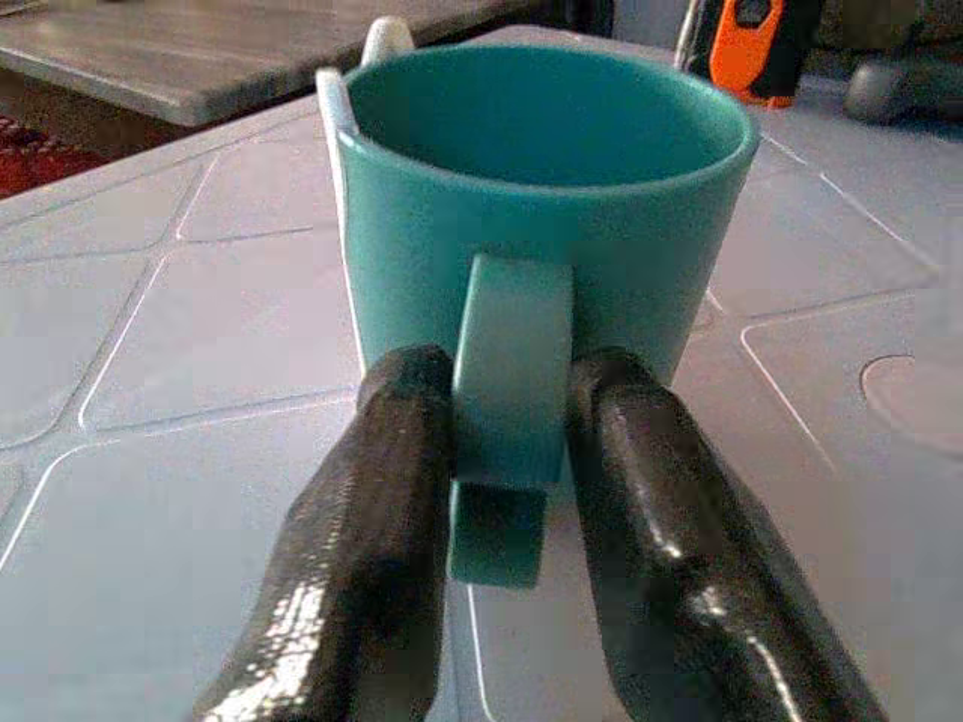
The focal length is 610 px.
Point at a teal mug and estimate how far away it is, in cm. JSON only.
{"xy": [536, 196], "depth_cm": 8.6}
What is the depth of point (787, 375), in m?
0.19
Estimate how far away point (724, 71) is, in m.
0.37
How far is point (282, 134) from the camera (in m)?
0.34
